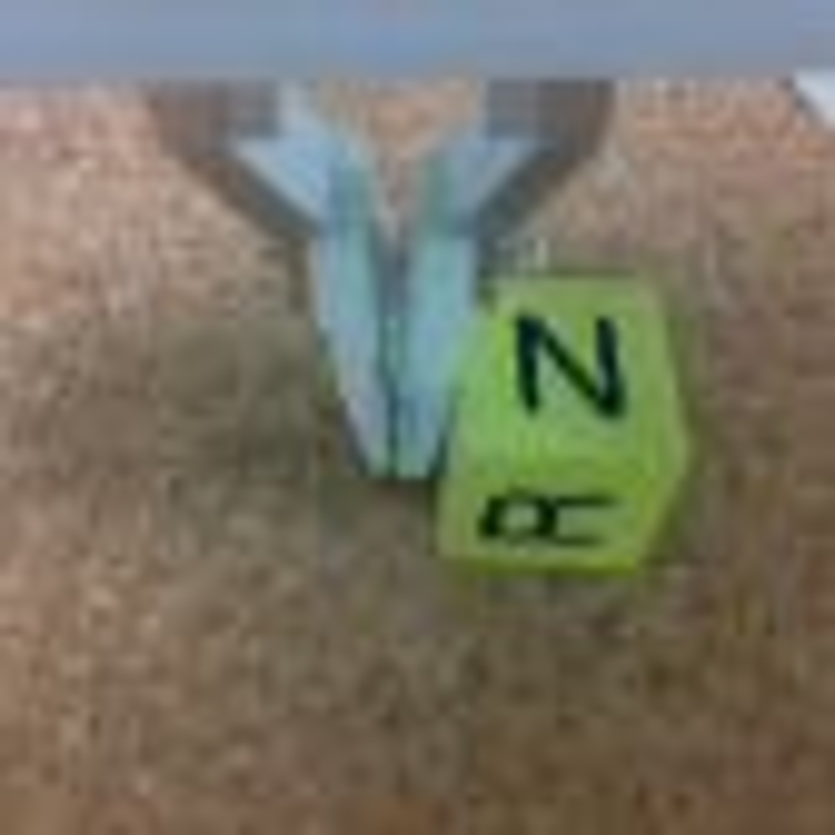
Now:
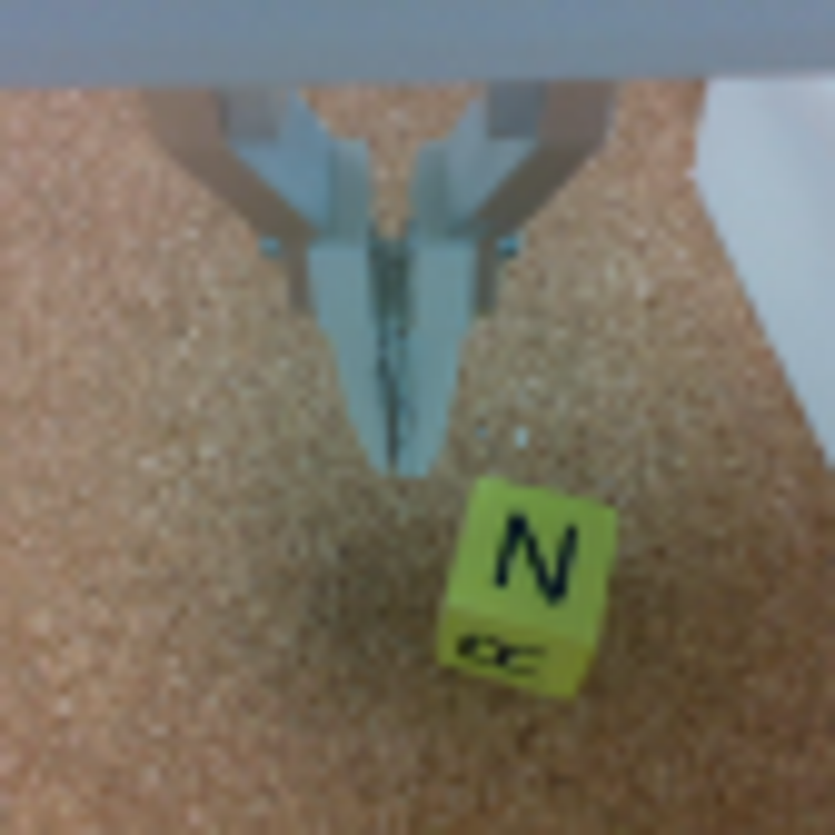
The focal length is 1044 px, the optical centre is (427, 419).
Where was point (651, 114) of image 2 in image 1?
out of view
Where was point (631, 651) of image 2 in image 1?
[728, 498]
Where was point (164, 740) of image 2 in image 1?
[87, 686]
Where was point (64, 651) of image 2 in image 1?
out of view
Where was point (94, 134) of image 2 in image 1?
out of view
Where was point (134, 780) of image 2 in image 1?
[47, 747]
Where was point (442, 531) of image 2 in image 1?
hidden
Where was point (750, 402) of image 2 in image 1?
[819, 191]
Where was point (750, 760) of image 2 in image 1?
out of view
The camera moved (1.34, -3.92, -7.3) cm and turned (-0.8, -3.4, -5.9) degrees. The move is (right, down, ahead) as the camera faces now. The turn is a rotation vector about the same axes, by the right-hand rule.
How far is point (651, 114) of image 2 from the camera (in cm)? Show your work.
In image 1: out of view, so can't triangulate
Depth ≈ 36.9 cm
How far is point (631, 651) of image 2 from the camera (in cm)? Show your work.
In image 1: (728, 498)
Lens distortion: small
Corrected for the turn = (728, 498) rotated by (0.8, 3.4, 5.9) degrees = (787, 519)
Parallax in x = 787 − 631 = 156 px
Pixels from centre = 787 − 427 = 360 px
Depth = (focal length × move right − pixels from centre × move ahead) / parallax = (1044 × 1.34 − 360 × (-7.3)) / 156 = (1398.96 − (-2628)) / 156 = 4026.96 / 156 = 25.8 cm
